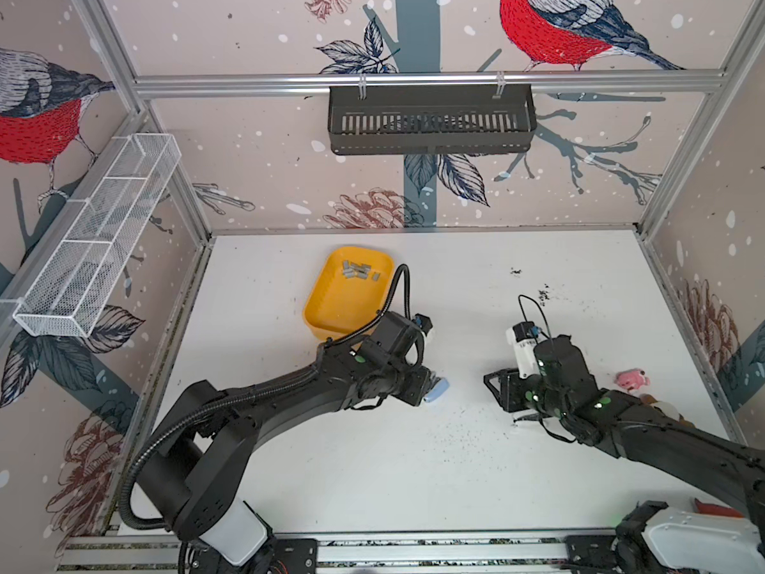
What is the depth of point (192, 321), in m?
1.071
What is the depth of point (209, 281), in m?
1.152
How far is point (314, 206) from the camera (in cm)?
122.7
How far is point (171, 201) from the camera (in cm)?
114.5
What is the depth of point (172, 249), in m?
1.154
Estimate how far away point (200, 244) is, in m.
1.276
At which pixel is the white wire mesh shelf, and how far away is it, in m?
(96, 230), 0.801 m
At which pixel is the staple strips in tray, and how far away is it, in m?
(349, 269), 1.147 m
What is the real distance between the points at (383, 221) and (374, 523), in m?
0.731
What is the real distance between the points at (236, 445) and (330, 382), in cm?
16.3
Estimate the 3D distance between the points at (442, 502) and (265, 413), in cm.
46.6
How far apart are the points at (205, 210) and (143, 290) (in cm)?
29.8
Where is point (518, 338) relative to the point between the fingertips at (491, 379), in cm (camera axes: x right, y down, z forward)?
3.1, -8.9, -8.2
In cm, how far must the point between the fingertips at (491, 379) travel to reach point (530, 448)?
14.8
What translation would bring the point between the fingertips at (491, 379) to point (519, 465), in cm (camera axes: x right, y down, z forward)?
4.8, 15.4, -1.9
